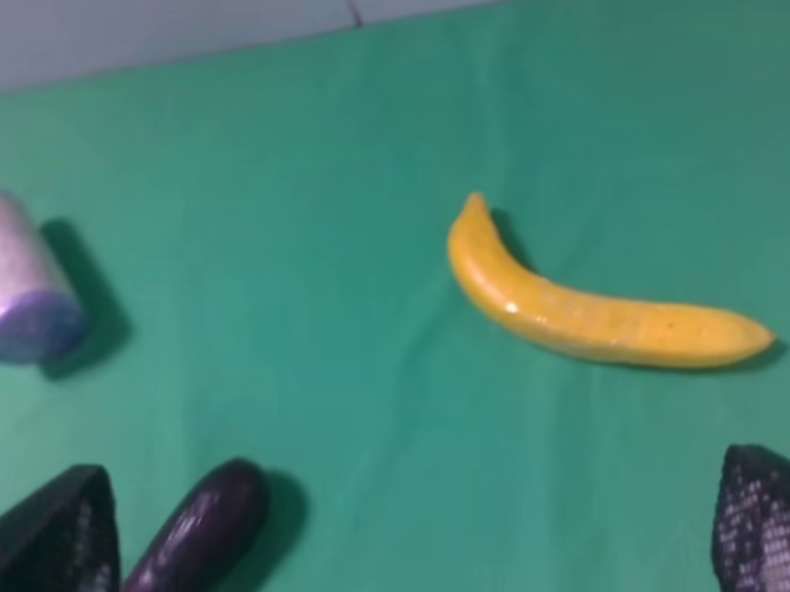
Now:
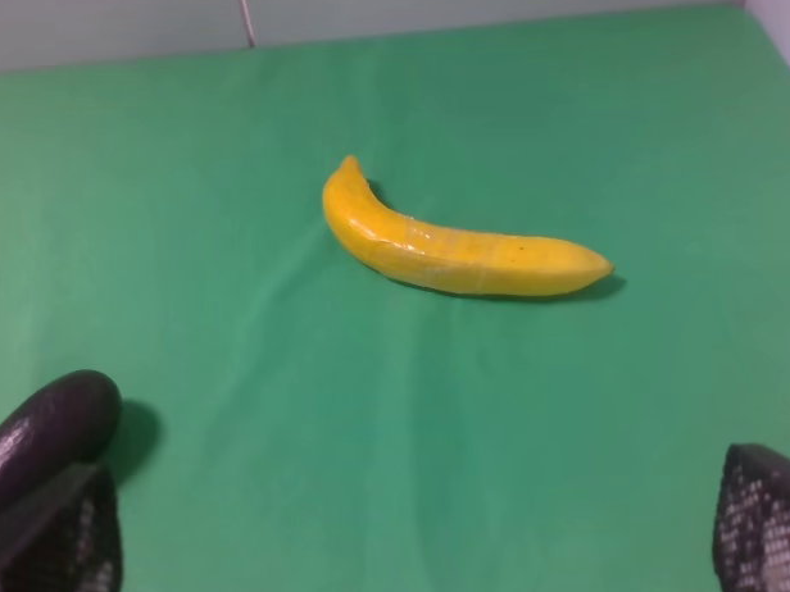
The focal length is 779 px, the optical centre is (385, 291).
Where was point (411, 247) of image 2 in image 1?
[546, 320]
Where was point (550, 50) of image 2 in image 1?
[712, 6]
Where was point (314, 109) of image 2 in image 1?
[437, 107]
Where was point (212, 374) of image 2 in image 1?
[348, 450]
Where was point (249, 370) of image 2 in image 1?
[384, 448]
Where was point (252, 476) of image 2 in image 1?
[393, 569]
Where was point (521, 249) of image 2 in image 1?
[670, 325]
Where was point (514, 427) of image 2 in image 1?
[657, 528]
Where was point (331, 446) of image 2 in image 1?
[468, 541]
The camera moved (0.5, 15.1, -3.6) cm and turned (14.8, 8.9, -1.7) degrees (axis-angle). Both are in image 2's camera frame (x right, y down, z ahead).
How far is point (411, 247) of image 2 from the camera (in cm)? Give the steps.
Match in image 1: (546, 320)
Lens distortion: small
Corrected for the turn = (546, 320) rotated by (-14.8, -8.9, 1.7) degrees = (422, 529)
Disparity in y = 529 − 247 = 282 px
Pixels from centre = 529 − 291 = 238 px
Depth = (focal length × move down − pixels from centre × move ahead) ÷ disparity = (779 × 15.1 − 238 × (-3.6)) ÷ 282 = (11762.9 − (-856.8)) ÷ 282 = 12619.7 ÷ 282 = 44.8 cm
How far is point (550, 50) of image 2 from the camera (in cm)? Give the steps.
Match in image 1: (712, 6)
Lens distortion: small
Corrected for the turn = (712, 6) rotated by (-14.8, -8.9, 1.7) degrees = (568, 234)
Disparity in y = 234 − 50 = 184 px
Pixels from centre = 234 − 291 = -57 px
Depth = (focal length × move down − pixels from centre × move ahead) ÷ disparity = (779 × 15.1 − (-57) × (-3.6)) ÷ 184 = (11762.9 − 205.2) ÷ 184 = 11557.7 ÷ 184 = 62.8 cm
